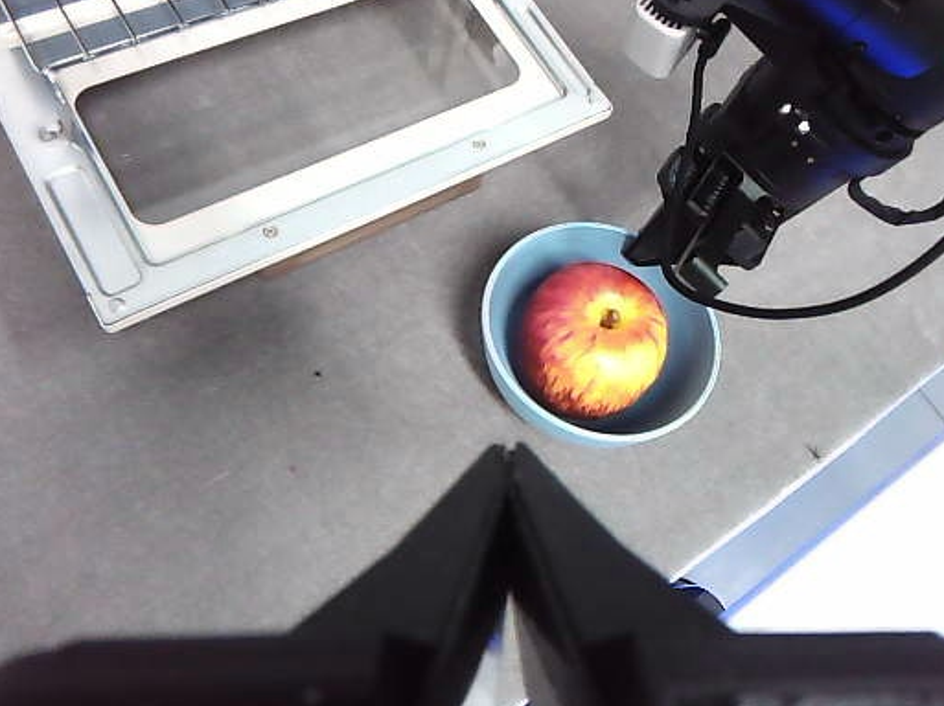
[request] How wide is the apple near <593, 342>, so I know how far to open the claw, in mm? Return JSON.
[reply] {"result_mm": 71}
